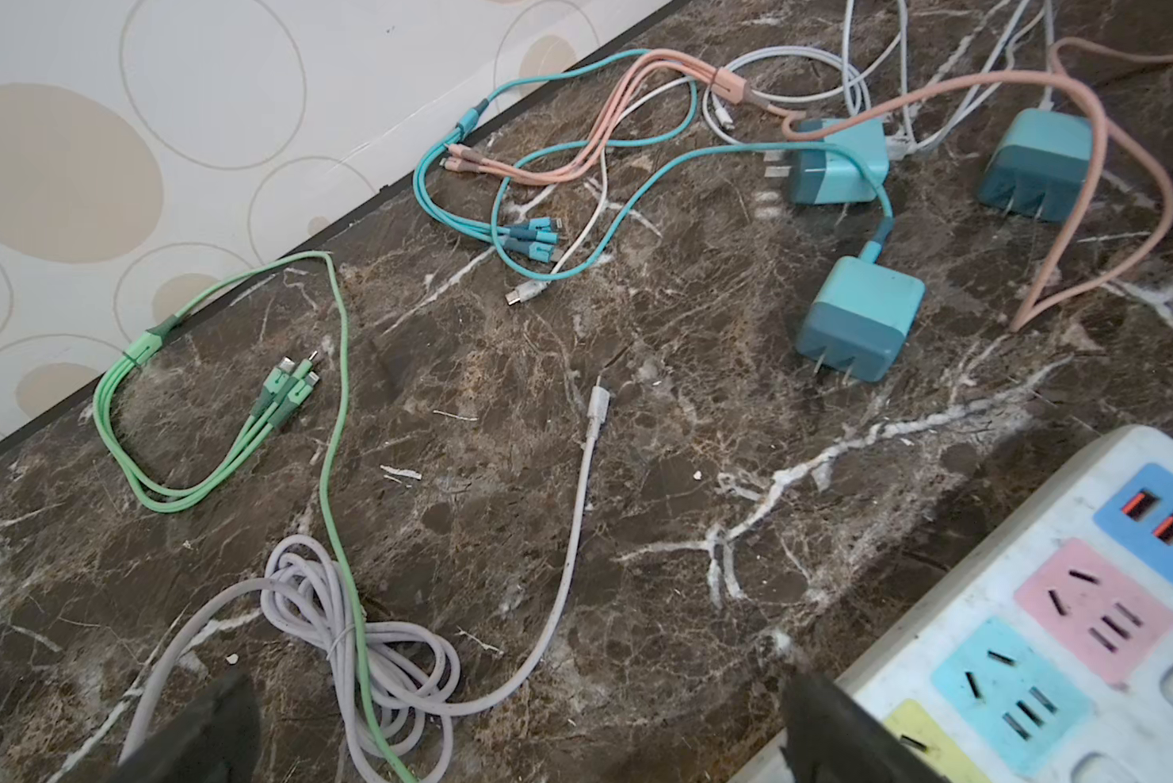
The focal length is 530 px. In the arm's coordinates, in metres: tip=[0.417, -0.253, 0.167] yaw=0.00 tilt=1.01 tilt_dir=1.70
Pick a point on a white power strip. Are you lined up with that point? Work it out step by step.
White power strip: at (1085, 647)
Going straight down, the gripper lands at: (594, 722)
Offset right in the image ≈ 0.169 m
Offset up in the image ≈ 0.018 m
Image right, in the arm's axes = (cos(yaw), sin(yaw)) = (cos(0.00), sin(0.00)) = (1.000, 0.000)
Image up, in the arm's axes = (-sin(yaw), cos(yaw)) = (0.000, 1.000)
Move = offset right × image right + offset up × image up = 0.169 × (1.000, 0.000) + 0.018 × (0.000, 1.000) = (0.169, 0.018) m
New position = tip + move = (0.417, -0.253) + (0.169, 0.018) = (0.586, -0.235) m
Distance to move = √(0.169² + 0.018²) = 0.170 m
Lined up (within 0.02 m)? 0.170 ≥ 0.02, so no
